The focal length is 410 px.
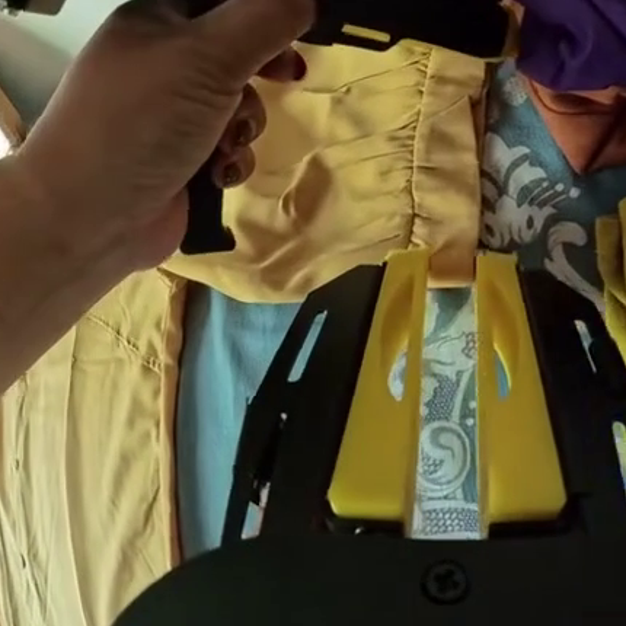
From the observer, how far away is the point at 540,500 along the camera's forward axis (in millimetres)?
56

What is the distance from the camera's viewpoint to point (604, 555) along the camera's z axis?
0.04m

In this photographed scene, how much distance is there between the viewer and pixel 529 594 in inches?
1.63

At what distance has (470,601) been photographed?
43mm

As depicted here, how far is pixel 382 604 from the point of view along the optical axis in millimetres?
46

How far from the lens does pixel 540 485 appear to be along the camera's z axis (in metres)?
0.06

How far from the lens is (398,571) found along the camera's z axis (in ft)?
0.16

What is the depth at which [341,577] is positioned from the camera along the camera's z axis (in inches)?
1.99

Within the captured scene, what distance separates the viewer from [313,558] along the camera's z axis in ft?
0.18
